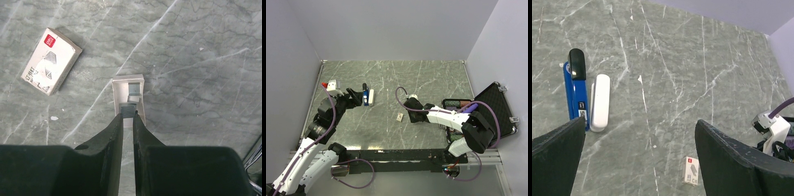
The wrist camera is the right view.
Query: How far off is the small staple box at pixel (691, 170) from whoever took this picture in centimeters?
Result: Approximately 45.0 cm
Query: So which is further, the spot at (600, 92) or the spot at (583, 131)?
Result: The spot at (600, 92)
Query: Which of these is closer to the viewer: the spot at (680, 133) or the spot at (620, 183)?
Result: The spot at (620, 183)
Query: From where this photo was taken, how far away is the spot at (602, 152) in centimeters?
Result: Approximately 39.6 cm
